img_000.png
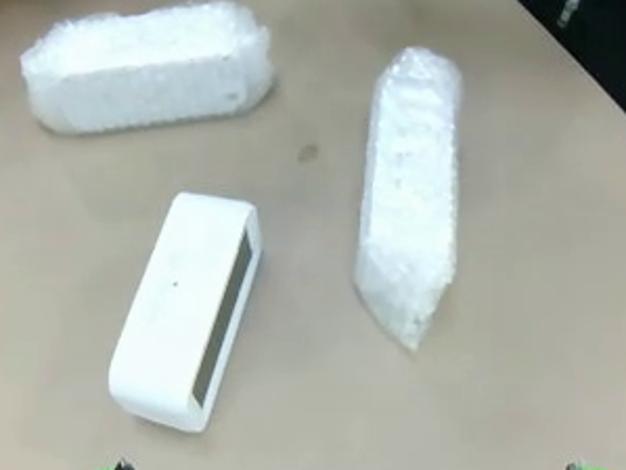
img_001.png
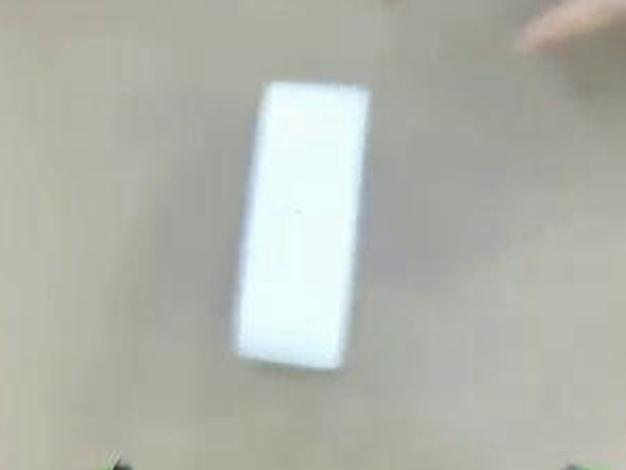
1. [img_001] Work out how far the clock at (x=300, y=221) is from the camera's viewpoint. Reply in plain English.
34.1 cm.
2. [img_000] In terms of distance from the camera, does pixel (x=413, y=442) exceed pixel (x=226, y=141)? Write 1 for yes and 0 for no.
0
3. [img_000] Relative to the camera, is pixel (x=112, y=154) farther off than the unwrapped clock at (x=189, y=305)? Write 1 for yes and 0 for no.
1
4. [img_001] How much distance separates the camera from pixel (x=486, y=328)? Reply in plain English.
About 40.6 cm.
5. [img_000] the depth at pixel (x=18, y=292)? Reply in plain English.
Depth: 50.0 cm.
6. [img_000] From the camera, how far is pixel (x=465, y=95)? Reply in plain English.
Maybe 58.1 cm.
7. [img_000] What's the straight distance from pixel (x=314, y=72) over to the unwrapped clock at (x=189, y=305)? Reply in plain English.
Estimated: 24.9 cm.
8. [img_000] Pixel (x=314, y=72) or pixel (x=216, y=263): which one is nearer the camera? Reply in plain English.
Pixel (x=216, y=263), I think.
